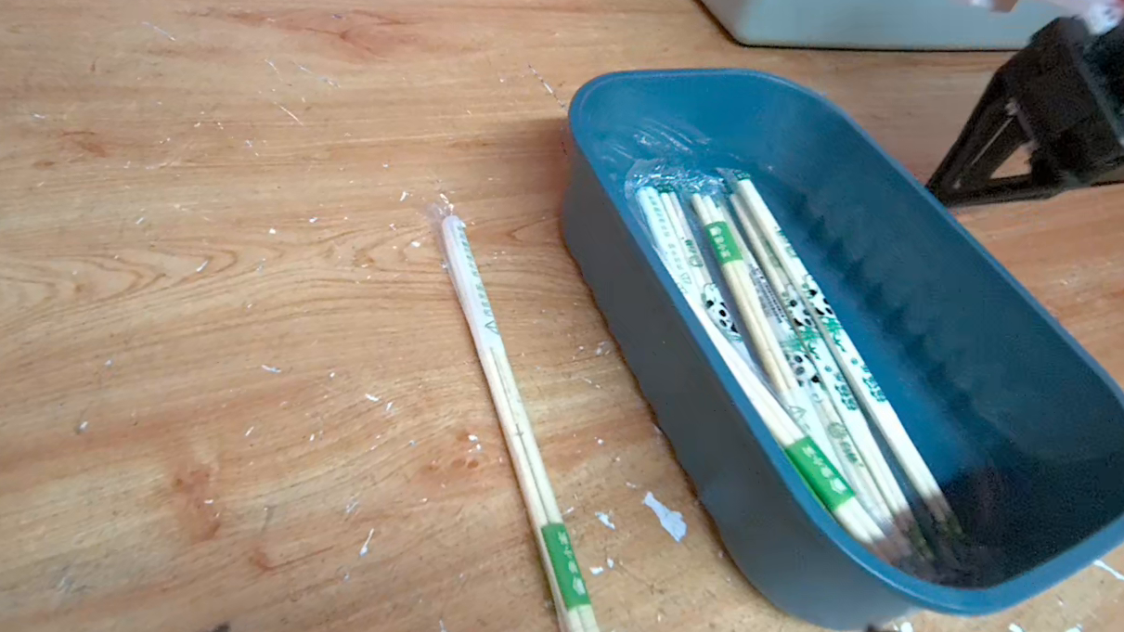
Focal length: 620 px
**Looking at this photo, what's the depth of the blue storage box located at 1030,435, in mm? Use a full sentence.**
The blue storage box located at 1030,435 is at a depth of 263 mm.

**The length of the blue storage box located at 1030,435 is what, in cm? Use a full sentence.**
At full length, the blue storage box located at 1030,435 measures close to 25.0 cm.

